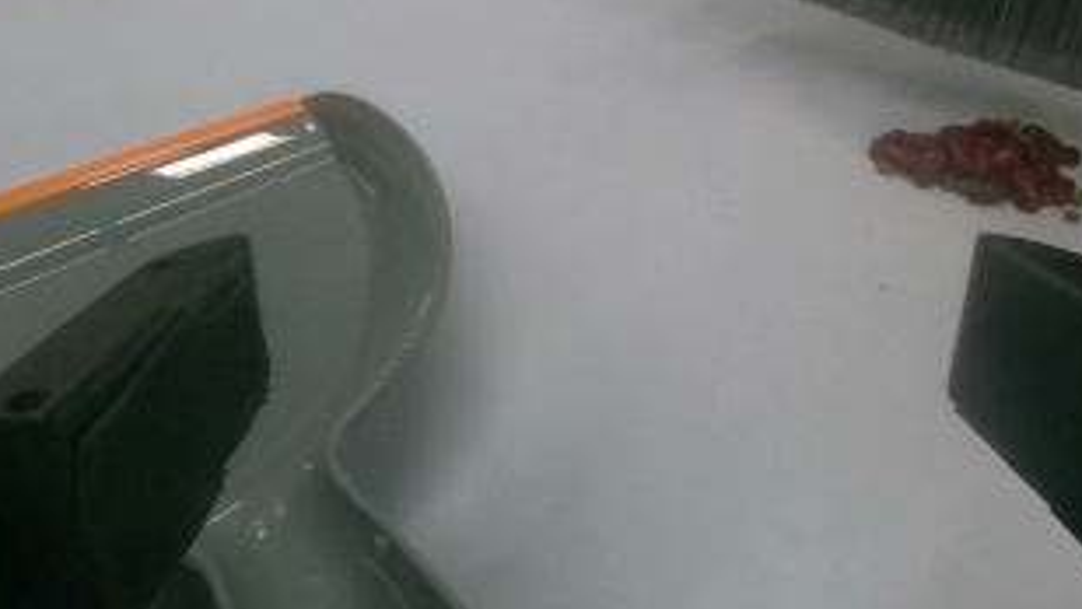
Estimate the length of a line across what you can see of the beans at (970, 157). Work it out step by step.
True size ~ 7.0 cm
Edge pixels: (874, 142), (1064, 173)
Size in the image = sqrt((1064 - 874)**2 + (173 - 142)**2) = 193 px
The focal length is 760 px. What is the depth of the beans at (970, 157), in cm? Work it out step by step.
Distance from the camera = focal length * true size / size in the image = 760 * 7.0 / 193 = 27.6 cm
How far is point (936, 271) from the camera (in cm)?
24.0
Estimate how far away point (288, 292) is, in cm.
20.6
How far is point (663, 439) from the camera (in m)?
0.185
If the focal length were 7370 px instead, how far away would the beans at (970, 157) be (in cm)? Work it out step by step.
Distance from the camera = focal length * true size / size in the image = 7370 * 7.0 / 193 = 267.3 cm
